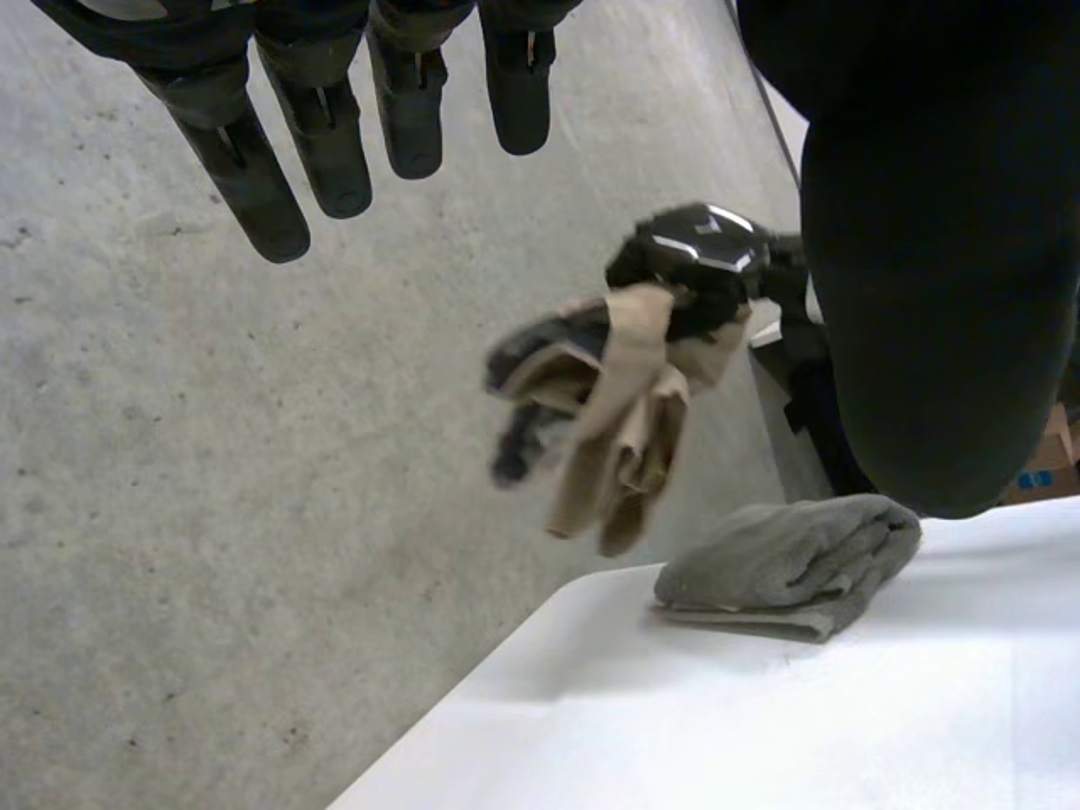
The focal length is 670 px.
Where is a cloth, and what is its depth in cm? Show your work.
Location: (793, 572)
Edges: (654, 587), (908, 561)
Size in the image = sqrt((908 - 654)**2 + (587 - 561)**2) = 255 px
Real size ~ 23.1 cm
Distance from the camera = focal length * real size / size in the image = 670 * 23.1 / 255 = 60.7 cm
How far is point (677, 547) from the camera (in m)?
1.198
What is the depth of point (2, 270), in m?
0.535
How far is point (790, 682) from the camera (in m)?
0.495
